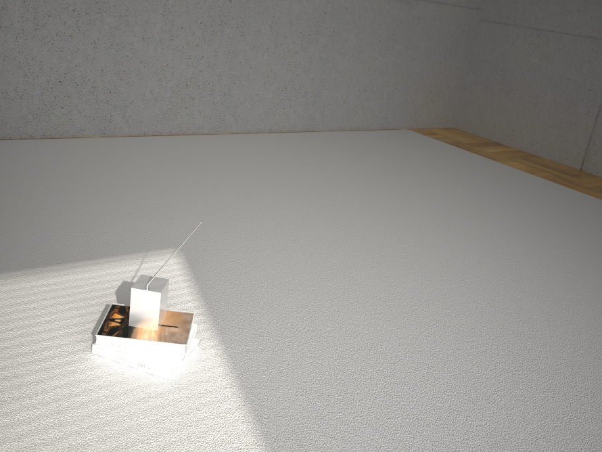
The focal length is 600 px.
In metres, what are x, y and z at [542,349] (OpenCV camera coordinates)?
(0.89, 0.45, 2.26)

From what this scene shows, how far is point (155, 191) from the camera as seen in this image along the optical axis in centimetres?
317

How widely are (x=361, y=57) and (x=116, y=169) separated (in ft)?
8.41

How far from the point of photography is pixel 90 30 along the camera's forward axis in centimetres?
365

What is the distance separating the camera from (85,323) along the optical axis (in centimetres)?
196

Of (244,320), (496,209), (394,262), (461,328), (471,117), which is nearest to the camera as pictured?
(244,320)

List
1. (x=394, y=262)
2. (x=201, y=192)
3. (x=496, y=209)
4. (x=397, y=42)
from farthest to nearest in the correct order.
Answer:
(x=397, y=42)
(x=496, y=209)
(x=201, y=192)
(x=394, y=262)

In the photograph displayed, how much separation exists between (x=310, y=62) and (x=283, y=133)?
61cm

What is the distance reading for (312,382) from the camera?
6.11ft

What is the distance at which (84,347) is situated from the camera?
1.84 meters

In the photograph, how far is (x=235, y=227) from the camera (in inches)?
113

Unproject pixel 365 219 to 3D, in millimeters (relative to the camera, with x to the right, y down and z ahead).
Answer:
(350, -36, 3258)

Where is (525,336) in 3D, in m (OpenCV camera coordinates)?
(0.86, 0.42, 2.33)

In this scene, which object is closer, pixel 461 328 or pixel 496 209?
pixel 461 328

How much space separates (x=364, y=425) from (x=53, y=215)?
5.69 ft

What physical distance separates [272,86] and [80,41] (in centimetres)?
152

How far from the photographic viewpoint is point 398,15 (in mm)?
5139

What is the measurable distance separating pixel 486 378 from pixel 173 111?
9.75ft

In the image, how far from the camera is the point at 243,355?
1934 mm

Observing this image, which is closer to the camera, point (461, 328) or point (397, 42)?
point (461, 328)

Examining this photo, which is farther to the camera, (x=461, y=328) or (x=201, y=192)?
(x=201, y=192)

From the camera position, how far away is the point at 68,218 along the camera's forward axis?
8.83 ft

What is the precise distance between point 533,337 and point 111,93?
2.95 m
